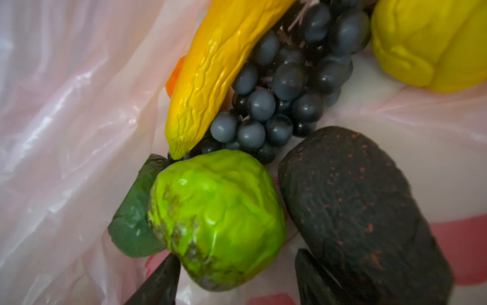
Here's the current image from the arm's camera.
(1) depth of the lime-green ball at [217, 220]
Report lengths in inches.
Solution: approx. 3 inches
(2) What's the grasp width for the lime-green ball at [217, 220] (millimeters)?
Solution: approx. 60 millimeters
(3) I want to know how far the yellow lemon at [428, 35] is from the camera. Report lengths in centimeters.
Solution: approx. 8 centimeters
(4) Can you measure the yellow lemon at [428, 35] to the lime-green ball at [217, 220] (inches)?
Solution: approx. 5 inches
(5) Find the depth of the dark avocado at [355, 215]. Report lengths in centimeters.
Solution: approx. 7 centimeters
